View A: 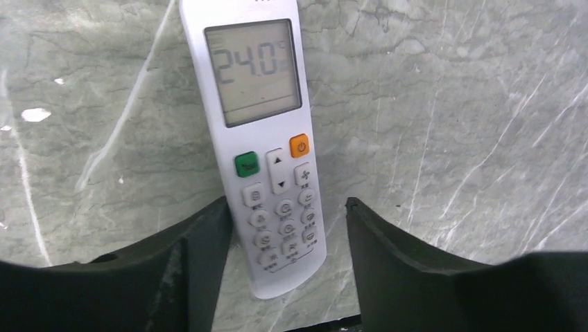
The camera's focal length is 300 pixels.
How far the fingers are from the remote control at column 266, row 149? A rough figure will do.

3 cm

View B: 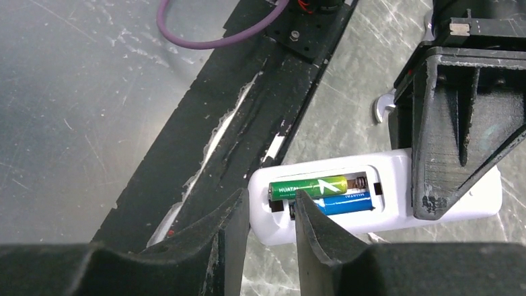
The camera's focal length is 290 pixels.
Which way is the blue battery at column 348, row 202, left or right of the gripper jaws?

right

